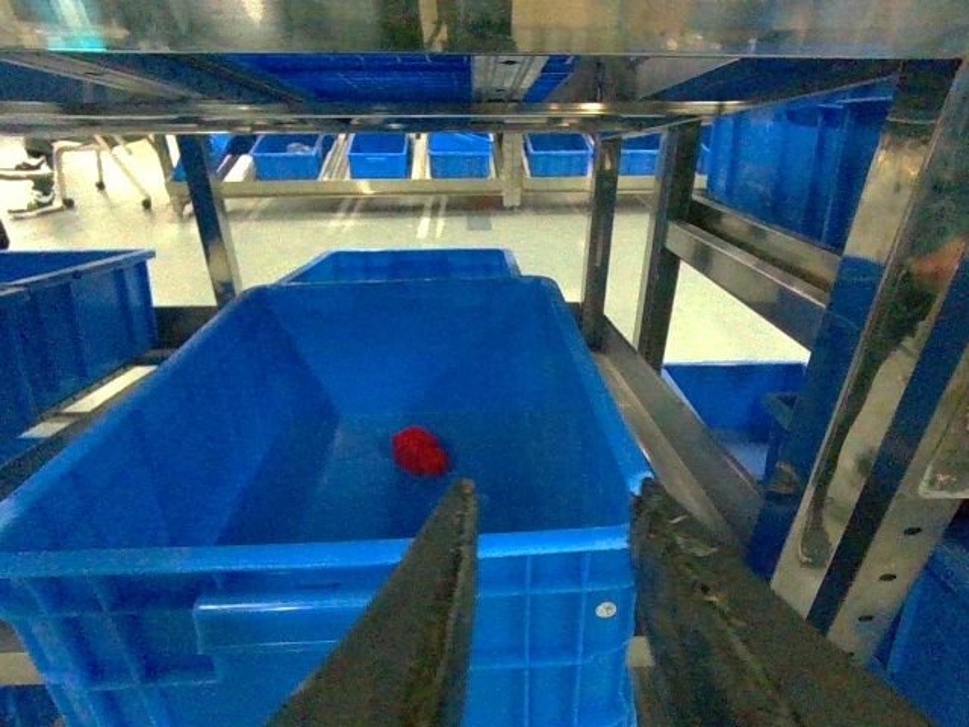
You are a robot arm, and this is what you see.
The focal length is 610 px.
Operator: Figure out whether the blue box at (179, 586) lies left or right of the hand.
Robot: left
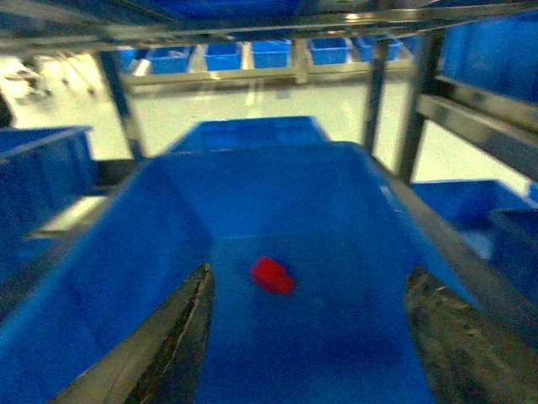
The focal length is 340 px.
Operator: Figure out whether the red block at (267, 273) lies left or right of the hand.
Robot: left
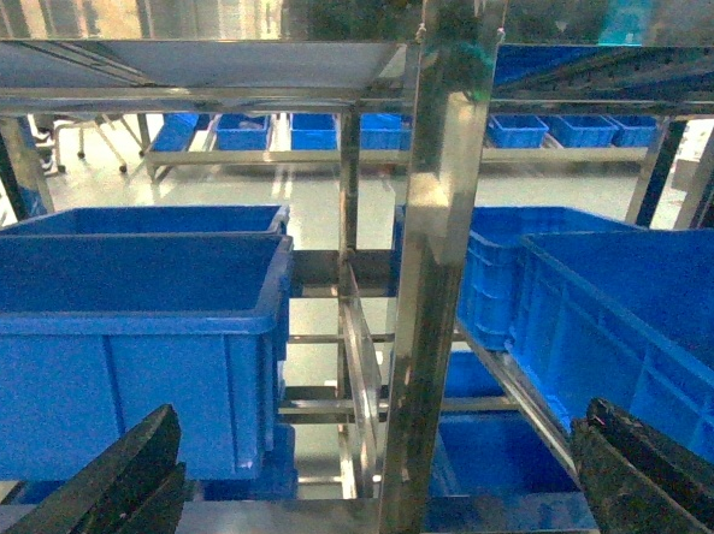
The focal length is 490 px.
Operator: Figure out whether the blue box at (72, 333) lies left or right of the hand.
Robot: left
